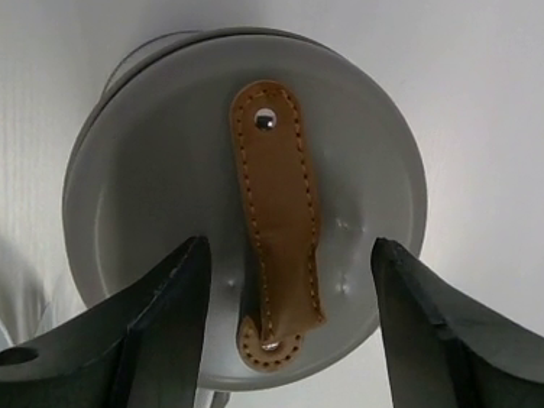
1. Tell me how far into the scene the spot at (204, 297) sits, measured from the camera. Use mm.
138 mm
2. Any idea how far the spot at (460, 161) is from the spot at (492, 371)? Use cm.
31.3 cm
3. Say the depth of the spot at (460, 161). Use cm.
35.8 cm
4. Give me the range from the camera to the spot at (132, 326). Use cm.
8.9 cm
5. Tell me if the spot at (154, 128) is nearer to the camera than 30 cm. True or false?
True
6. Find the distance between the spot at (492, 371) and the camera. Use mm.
64 mm
